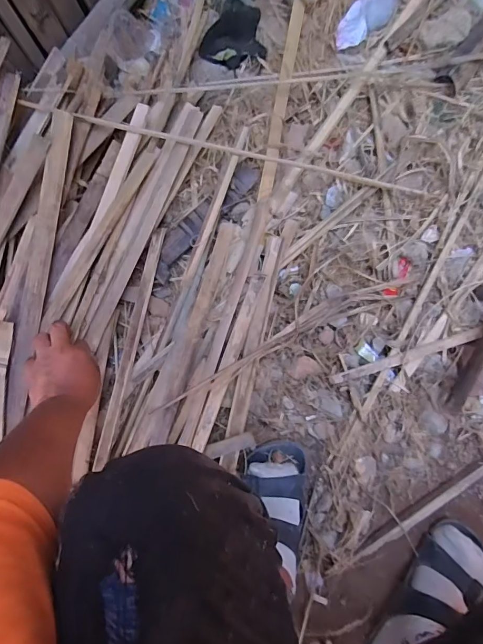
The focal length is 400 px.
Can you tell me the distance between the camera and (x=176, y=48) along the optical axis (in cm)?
77.8

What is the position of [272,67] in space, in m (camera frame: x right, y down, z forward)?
(0.054, -0.451, 0.748)

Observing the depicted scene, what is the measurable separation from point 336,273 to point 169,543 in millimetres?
524

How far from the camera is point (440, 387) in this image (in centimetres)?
62.0

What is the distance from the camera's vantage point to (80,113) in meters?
0.633

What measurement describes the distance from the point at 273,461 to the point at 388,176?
0.499 metres

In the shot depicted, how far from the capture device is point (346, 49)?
73.7 centimetres

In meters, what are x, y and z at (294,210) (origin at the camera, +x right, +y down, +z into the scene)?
(0.090, -0.188, 0.700)

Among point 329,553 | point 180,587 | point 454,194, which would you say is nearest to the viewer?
point 180,587

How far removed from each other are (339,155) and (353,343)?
316 mm

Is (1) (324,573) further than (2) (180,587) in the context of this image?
Yes

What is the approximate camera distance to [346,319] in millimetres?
672

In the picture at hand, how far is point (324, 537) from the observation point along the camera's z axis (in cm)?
60.3

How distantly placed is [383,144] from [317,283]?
0.837 feet

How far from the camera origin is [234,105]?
0.742 m

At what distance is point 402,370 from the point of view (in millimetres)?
631

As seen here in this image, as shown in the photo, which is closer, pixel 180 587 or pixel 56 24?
pixel 180 587

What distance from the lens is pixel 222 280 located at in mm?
665

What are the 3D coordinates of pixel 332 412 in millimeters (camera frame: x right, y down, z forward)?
(142, 143, 622)

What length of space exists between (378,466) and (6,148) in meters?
0.757

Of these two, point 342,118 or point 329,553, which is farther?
point 342,118

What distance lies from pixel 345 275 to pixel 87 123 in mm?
473

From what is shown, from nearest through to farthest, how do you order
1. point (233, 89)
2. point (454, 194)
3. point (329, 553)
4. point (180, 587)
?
1. point (180, 587)
2. point (329, 553)
3. point (454, 194)
4. point (233, 89)
